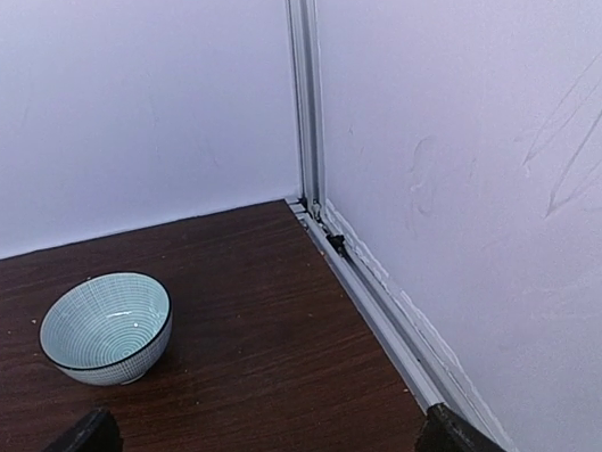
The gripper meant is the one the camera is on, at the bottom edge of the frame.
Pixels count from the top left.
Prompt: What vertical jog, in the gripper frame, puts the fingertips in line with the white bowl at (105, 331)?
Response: 12.0 cm down.

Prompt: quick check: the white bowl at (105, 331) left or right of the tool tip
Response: Left.

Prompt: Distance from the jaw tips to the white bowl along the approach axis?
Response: 18.2 cm.

